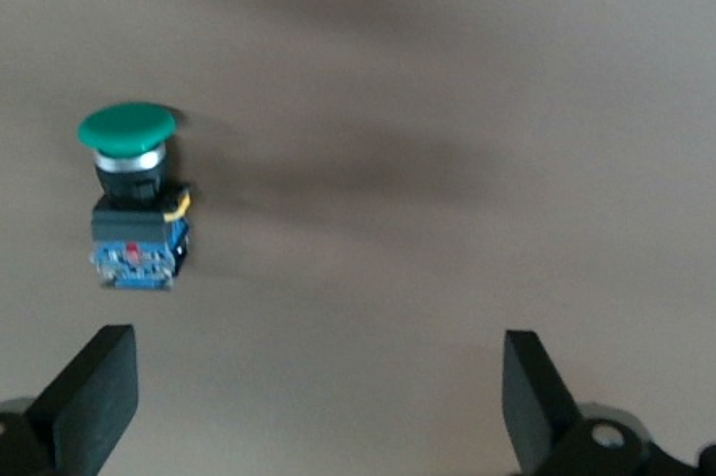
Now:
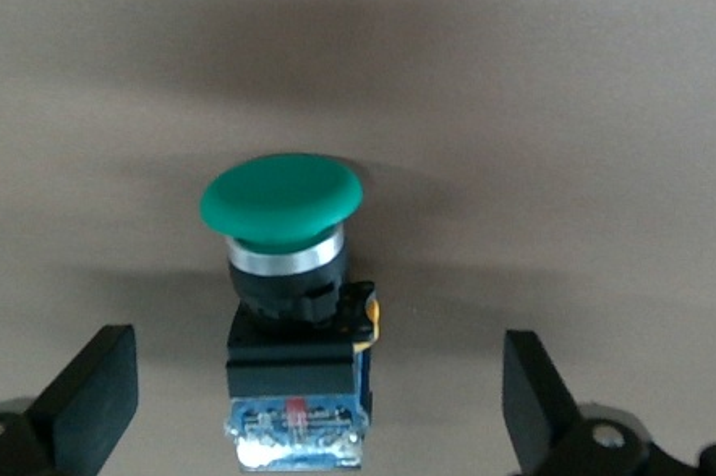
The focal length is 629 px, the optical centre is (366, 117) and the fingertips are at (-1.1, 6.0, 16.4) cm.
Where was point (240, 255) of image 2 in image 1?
[99, 159]
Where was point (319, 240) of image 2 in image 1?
[145, 153]
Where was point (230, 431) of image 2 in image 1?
[94, 261]
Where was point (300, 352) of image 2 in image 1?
[134, 217]
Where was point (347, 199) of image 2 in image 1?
[163, 131]
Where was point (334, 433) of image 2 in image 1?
[154, 266]
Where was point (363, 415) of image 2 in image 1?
[171, 257]
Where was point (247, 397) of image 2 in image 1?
[103, 241]
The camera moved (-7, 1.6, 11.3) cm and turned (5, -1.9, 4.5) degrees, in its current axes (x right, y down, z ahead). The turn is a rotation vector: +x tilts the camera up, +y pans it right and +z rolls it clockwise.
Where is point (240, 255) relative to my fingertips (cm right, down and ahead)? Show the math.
Match in image 1: (99, 159)
Lens distortion: small
With the camera's turn undone = (99, 159) rotated by (-5, 1.9, -4.5) degrees = (127, 234)
Shift in x = 127 - 240 = -113 px
Pixels from centre = 127 - 366 = -239 px
Depth = (focal length · move right - pixels from centre · move ahead) / shift = (629 · (-7) - (-239) · 11.3) / (-113) = (-4403 - (-2700.7)) / (-113) = -1702.3 / (-113) = 15.1 cm
Right of the camera = (x - centre x) · depth / focal length = (240 - 366) · 15.1 / 629 = -3.0 cm
Down from the camera = (y - centre y) · depth / focal length = (255 - 117) · 15.1 / 629 = 3.3 cm
Offset = (right, down, depth) - fingertips = (-3.0, 3.3, 15.1) - (-1.1, 6.0, 16.4) = (-1.9, -2.7, -1.3) cm
Between the fingers? no
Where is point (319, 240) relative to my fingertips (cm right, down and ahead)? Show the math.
Match in image 1: (145, 153)
Lens distortion: small
With the camera's turn undone = (145, 153) rotated by (-5, 1.9, -4.5) degrees = (172, 224)
Shift in x = 172 - 319 = -147 px
Pixels from centre = 172 - 366 = -194 px
Depth = (focal length · move right - pixels from centre · move ahead) / shift = (629 · (-7) - (-194) · 11.3) / (-147) = (-4403 - (-2192.2)) / (-147) = -2210.8 / (-147) = 15.0 cm
Right of the camera = (x - centre x) · depth / focal length = (319 - 366) · 15.0 / 629 = -1.1 cm
Down from the camera = (y - centre y) · depth / focal length = (240 - 117) · 15.0 / 629 = 2.9 cm
Offset = (right, down, depth) - fingertips = (-1.1, 2.9, 15.0) - (-1.1, 6.0, 16.4) = (0.0, -3.1, -1.4) cm
Between the fingers? no
